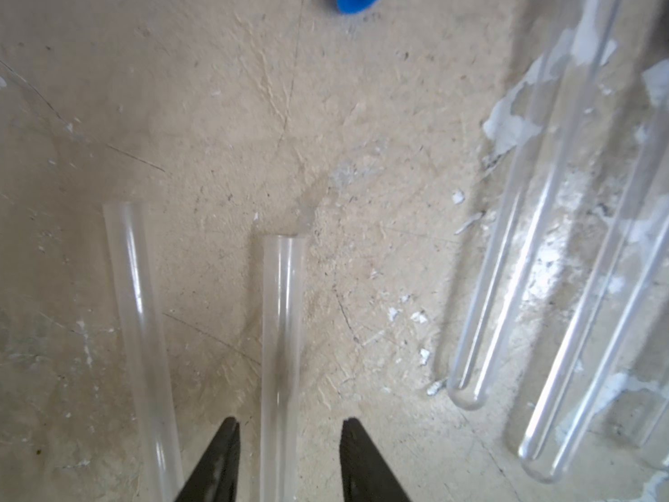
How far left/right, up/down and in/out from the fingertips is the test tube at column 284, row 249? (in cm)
left 0.2 / up 4.0 / forward 4.7

